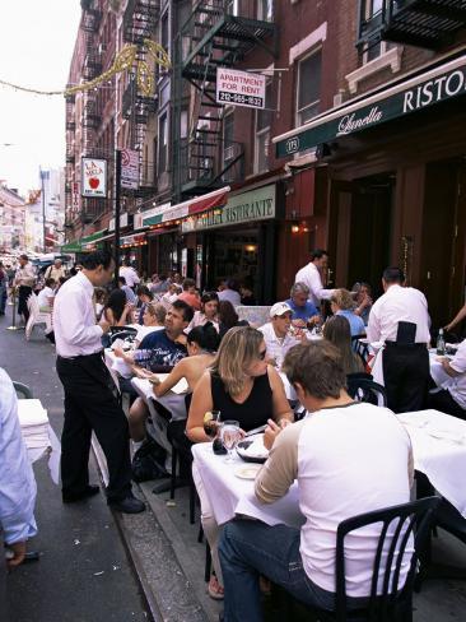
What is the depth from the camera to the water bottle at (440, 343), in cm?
633.6
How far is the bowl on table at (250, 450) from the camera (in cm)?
292.8
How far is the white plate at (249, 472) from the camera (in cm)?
271.3
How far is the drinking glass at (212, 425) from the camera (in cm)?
328.5
